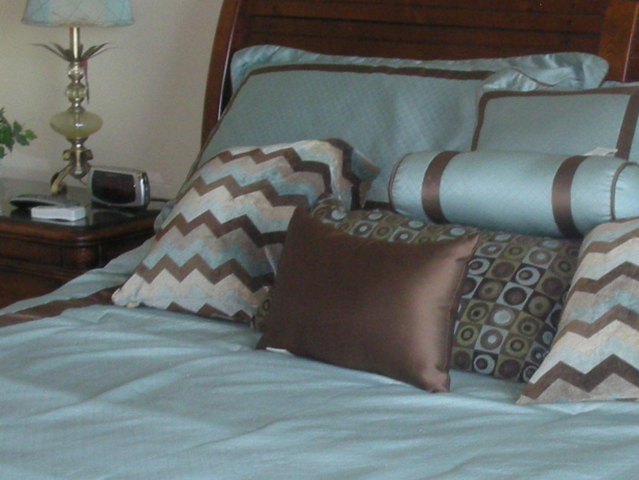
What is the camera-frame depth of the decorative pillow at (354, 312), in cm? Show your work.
Edges: (276, 275), (456, 311)
True size across the line of sight ~ 30.2 cm
Size in pixels = sqrt((456 - 276)**2 + (311 - 275)**2) = 184 px
Focal length ~ 1790 px
Distance from the camera = focal length * true size / size in pixels = 1790 * 30.2 / 184 = 293.8 cm
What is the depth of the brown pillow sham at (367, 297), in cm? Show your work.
Edges: (276, 275), (456, 311)
True size across the line of sight ~ 30.2 cm
Size in pixels = sqrt((456 - 276)**2 + (311 - 275)**2) = 184 px
Distance from the camera = focal length * true size / size in pixels = 1790 * 30.2 / 184 = 293.8 cm
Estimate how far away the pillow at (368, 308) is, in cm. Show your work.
Edges: (275, 276), (455, 314)
True size across the line of sight ~ 30.2 cm
Size in pixels = sqrt((455 - 275)**2 + (314 - 276)**2) = 184 px
Distance from the camera = focal length * true size / size in pixels = 1790 * 30.2 / 184 = 293.8 cm
